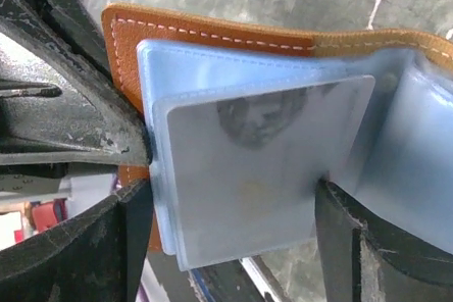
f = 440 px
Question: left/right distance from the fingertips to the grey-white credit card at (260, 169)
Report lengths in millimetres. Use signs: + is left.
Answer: -9

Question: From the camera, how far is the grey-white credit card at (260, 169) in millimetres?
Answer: 129

